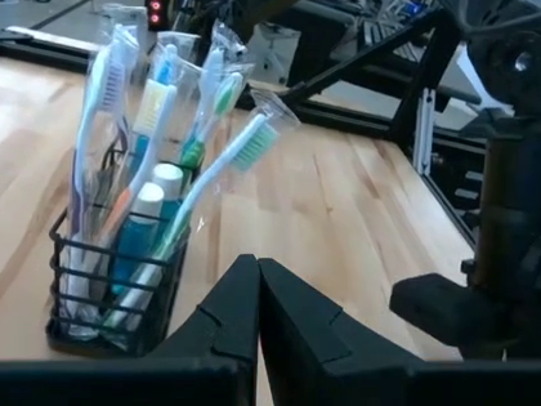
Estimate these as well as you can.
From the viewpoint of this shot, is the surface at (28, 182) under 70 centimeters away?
yes
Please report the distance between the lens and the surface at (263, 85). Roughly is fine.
79 centimeters
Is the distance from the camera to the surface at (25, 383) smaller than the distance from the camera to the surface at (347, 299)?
yes
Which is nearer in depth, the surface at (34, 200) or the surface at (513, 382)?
the surface at (513, 382)
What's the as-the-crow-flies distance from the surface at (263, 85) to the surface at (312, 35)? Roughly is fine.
30 centimeters
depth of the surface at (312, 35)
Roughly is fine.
100 centimeters
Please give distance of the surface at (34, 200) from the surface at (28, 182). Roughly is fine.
3 centimeters
